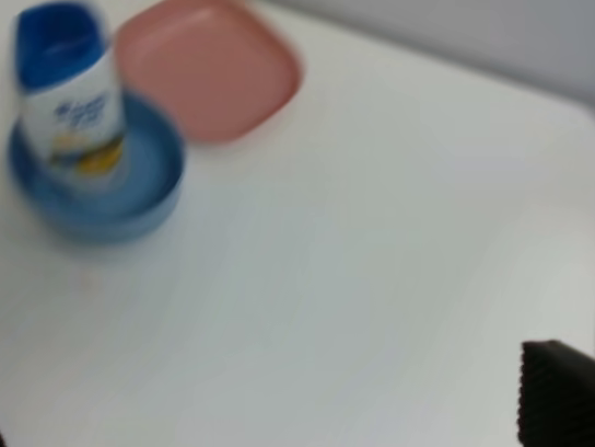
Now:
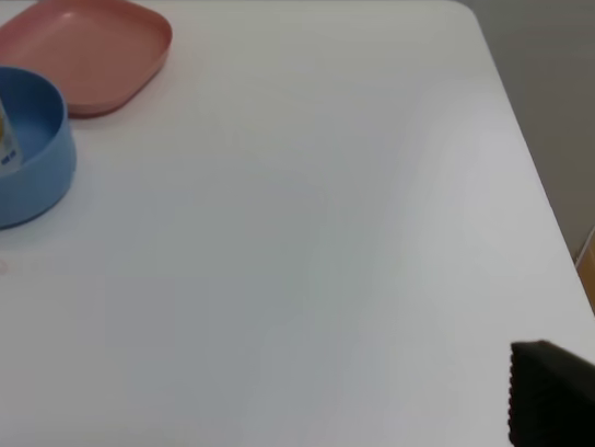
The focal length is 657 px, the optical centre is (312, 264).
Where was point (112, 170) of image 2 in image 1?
[208, 209]
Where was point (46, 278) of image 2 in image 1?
[125, 313]
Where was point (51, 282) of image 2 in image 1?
[129, 318]
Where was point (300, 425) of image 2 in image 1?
out of view
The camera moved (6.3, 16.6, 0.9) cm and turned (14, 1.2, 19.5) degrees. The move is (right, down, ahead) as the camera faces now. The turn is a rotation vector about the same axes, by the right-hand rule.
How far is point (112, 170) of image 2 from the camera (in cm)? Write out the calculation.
In image 1: (208, 209)
Lens distortion: small
With the camera's turn undone = (208, 209) rotated by (-14, -1.2, -19.5) degrees = (207, 409)
Shift in y = 409 - 170 = 239 px
Pixels from centre = 409 - 264 = 145 px
Depth = (focal length × move down - pixels from centre × move ahead) / shift = (657 × 16.6 - 145 × 0.9) / 239 = (10906.2 - 130.5) / 239 = 10775.7 / 239 = 45.1 cm
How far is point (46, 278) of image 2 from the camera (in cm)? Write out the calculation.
In image 1: (125, 313)
Lens distortion: small
With the camera's turn undone = (125, 313) rotated by (-14, -1.2, -19.5) degrees = (155, 546)
Shift in y = 546 - 278 = 268 px
Pixels from centre = 546 - 264 = 282 px
Depth = (focal length × move down - pixels from centre × move ahead) / shift = (657 × 16.6 - 282 × 0.9) / 268 = (10906.2 - 253.8) / 268 = 10652.4 / 268 = 39.7 cm
